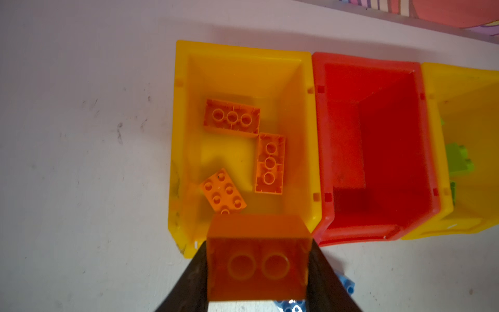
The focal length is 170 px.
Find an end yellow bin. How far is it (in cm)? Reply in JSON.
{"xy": [266, 79], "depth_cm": 18.5}
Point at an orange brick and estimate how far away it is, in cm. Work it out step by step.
Pixel: (258, 247)
Endpoints: (207, 257), (308, 256)
Size in pixels = √((308 − 207)² + (257 − 256)²) = 101 px
Actual size ≈ 4.7 cm
Distance from the camera = focal length × actual size ÷ size in pixels = 170 × 4.7 ÷ 101 = 7.9 cm
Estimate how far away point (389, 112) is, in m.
0.206
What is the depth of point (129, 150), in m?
0.202
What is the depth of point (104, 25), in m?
0.214
